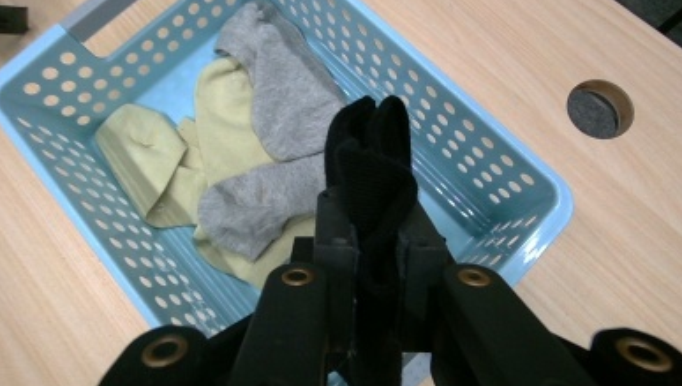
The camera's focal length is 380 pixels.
(1) Depth of the light blue perforated basket at pixel 522,163 from the viewer?
Solution: 21 cm
(2) Tell me: pixel 663,196 or pixel 485,309, which is nearer the camera?
Solution: Pixel 485,309
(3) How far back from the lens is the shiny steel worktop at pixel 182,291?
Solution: No shiny steel worktop in view
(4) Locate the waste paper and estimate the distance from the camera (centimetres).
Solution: Can't see any waste paper
